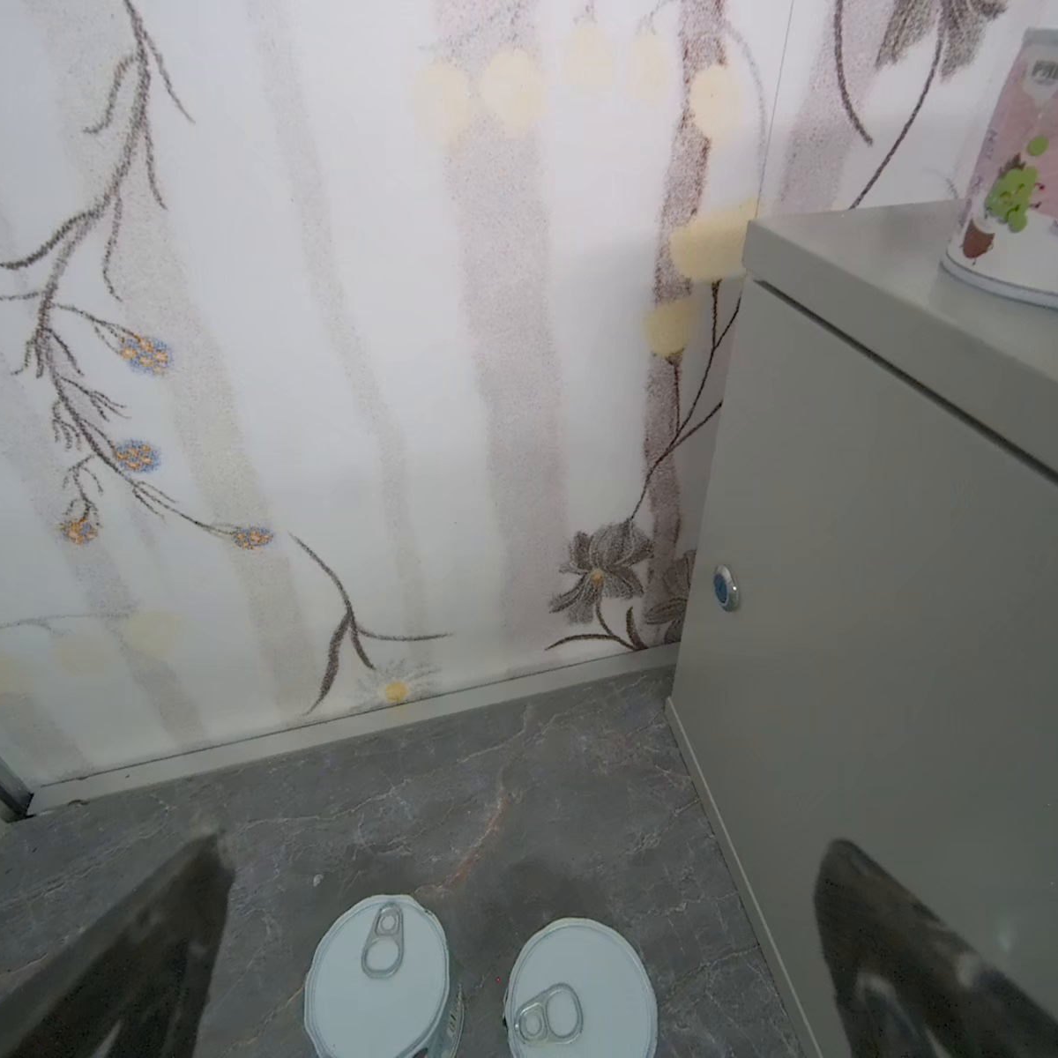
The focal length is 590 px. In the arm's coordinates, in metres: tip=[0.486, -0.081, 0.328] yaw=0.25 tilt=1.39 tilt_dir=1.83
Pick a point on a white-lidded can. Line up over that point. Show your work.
White-lidded can: pixel (384, 1001)
Where the gripper would land: below the picture
Offset right in the picture ≈ -0.075 m
Offset up in the picture ≈ 0.059 m
Picture right, in the arm's axes = (cos(yaw), sin(yaw)) = (cos(0.25), sin(0.25)) = (0.969, 0.247)
Picture up, in the arm's axes = (-sin(yaw), cos(yaw)) = (-0.247, 0.969)
Move = offset right × picture right + offset up × picture up = -0.075 × (0.969, 0.247) + 0.059 × (-0.247, 0.969) = (-0.087, 0.039) m
Target = tip + move = (0.486, -0.081) + (-0.087, 0.039) = (0.399, -0.042) m
Distance to move = √((-0.087)² + 0.039²) = 0.095 m
Lined up before moving (within 0.02 m)? 0.095 ≥ 0.02, so no
